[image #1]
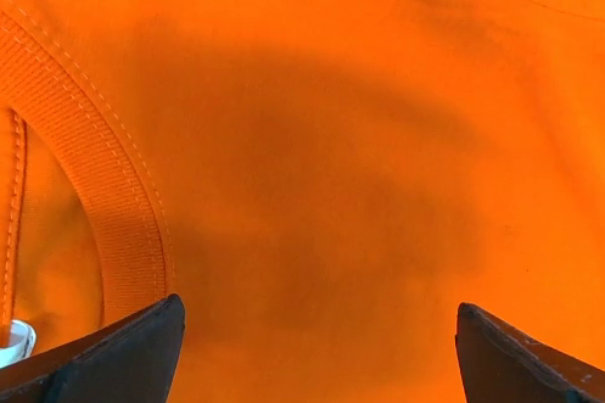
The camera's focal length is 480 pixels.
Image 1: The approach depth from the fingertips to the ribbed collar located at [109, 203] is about 3 cm.
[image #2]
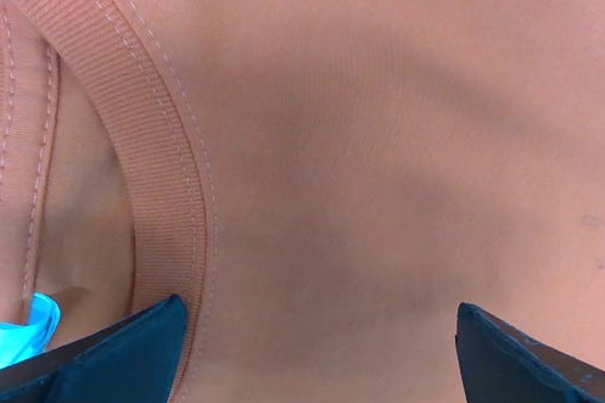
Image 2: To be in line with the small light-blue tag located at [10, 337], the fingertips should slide 8 cm to the left.
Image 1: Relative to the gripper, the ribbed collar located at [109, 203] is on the left.
